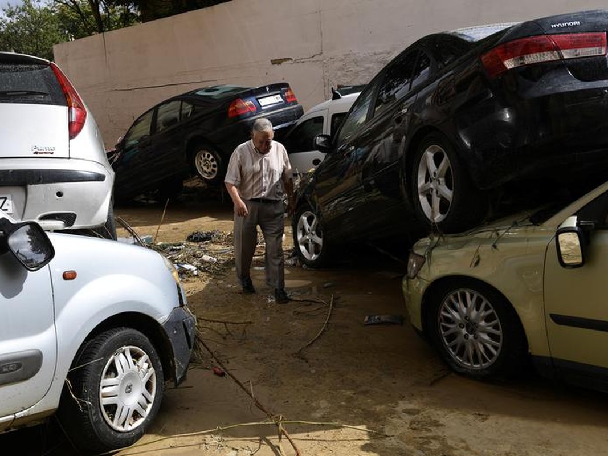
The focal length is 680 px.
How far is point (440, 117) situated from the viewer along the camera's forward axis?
14.6 ft

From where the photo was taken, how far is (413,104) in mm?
4943

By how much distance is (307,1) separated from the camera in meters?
13.7

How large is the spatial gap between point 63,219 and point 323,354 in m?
2.11

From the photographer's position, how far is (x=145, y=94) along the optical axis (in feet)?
58.8

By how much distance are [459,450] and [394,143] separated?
2.53 metres

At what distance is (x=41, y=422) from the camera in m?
3.18

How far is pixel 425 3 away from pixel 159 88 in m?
8.08

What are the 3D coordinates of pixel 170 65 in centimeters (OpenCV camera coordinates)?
(-335, -407, 1709)

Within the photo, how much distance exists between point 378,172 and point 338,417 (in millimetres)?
2272

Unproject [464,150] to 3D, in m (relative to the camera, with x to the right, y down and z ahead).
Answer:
(0.98, -0.48, 4.18)

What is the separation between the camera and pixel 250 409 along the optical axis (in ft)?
13.7

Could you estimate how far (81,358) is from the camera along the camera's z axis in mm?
3298

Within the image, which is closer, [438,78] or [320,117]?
[438,78]

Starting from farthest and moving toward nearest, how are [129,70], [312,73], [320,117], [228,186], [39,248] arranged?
[129,70] → [312,73] → [320,117] → [228,186] → [39,248]

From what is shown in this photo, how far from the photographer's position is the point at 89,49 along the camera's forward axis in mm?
19362

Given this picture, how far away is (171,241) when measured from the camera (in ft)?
32.0

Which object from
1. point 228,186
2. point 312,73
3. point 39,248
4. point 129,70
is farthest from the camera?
point 129,70

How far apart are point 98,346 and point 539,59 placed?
2893mm

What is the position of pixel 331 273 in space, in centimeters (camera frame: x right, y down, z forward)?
(31, 51, 769)

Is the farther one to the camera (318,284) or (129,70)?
(129,70)

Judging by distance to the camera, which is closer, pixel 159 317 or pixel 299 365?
pixel 159 317

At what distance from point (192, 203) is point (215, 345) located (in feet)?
25.7
